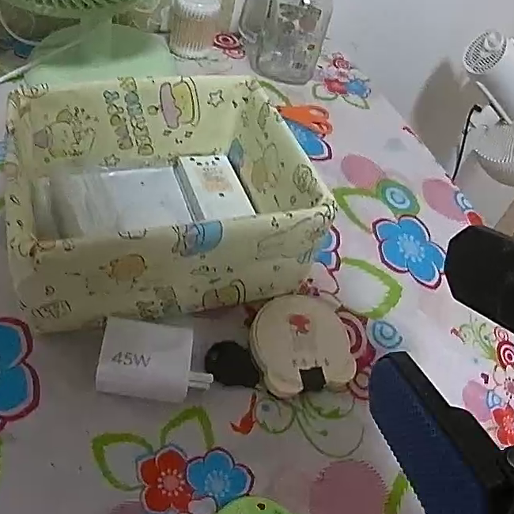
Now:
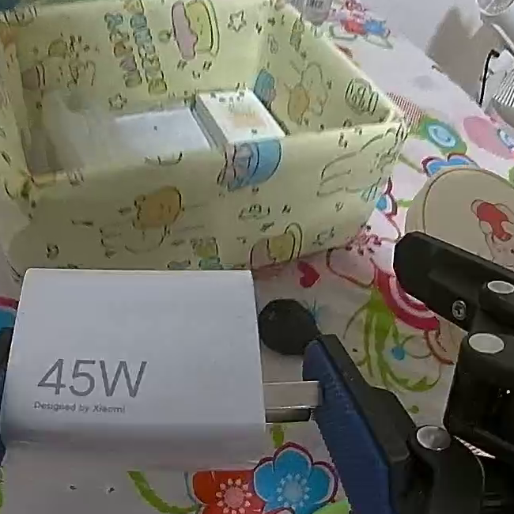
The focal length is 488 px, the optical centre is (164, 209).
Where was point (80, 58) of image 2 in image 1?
[82, 125]
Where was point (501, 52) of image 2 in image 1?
[484, 108]
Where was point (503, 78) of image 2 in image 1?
[484, 132]
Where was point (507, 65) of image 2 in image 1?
[489, 120]
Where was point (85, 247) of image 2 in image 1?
[74, 289]
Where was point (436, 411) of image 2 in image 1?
[344, 437]
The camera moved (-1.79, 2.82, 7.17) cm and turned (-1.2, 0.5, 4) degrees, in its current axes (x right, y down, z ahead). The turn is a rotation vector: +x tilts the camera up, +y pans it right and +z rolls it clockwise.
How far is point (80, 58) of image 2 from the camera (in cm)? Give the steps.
Match in image 1: (82, 125)
Lens distortion: too large to triangulate
Estimated depth ≈ 29.7 cm
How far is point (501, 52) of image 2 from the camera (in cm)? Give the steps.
Match in image 1: (484, 108)
Lens distortion: too large to triangulate
Estimated depth ≈ 62.0 cm
